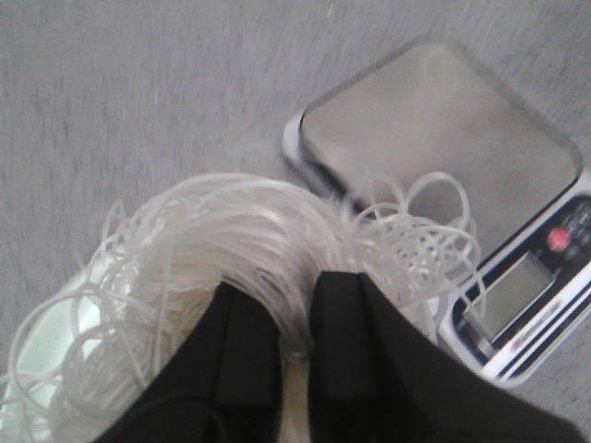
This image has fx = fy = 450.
Check whether the point at column 449, row 425 lies at a greater depth than the point at column 104, row 236. no
Check whether the point at column 84, row 162 lies at a greater depth than the point at column 201, row 334. yes
Check whether the point at column 75, row 173 lies at a greater depth than the point at column 469, row 429. yes
The point at column 469, row 429 from the point at column 104, row 236, distance? Roughly is fine. About 26cm.
